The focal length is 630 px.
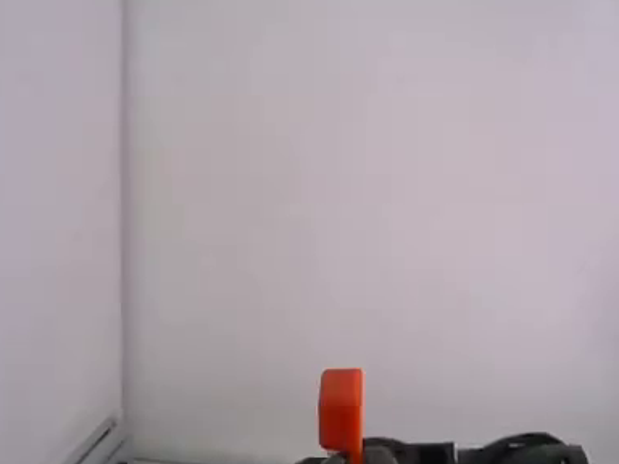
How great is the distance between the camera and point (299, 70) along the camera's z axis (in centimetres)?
94.4

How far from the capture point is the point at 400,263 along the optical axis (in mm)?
961

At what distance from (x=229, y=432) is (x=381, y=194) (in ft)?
1.505

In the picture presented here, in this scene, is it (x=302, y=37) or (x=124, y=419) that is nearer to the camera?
(x=302, y=37)

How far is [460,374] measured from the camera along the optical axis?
97.2 cm

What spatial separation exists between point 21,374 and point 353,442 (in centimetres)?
74.5

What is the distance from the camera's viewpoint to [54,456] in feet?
2.697

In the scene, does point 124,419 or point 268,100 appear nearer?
point 268,100

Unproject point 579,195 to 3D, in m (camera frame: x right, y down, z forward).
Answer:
(0.403, -0.054, 0.915)

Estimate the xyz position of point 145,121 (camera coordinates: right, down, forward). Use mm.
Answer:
(-247, -167, 983)

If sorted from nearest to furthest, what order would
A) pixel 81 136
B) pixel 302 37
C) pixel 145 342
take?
pixel 81 136
pixel 302 37
pixel 145 342

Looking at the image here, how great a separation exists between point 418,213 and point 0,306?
1.863 feet

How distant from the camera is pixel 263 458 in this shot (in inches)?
40.40

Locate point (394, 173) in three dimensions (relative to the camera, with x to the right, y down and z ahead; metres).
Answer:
(0.128, -0.088, 0.945)

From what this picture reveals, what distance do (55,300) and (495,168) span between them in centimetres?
63.3

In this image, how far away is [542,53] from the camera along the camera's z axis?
896 mm

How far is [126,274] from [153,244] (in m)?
0.067

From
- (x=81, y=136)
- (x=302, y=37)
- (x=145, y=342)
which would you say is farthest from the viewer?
(x=145, y=342)

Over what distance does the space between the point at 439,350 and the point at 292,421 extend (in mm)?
264

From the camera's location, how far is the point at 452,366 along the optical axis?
97.2cm

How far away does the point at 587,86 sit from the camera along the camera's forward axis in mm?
894

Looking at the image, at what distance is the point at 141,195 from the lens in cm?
99.6

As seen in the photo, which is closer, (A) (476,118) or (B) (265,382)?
(A) (476,118)
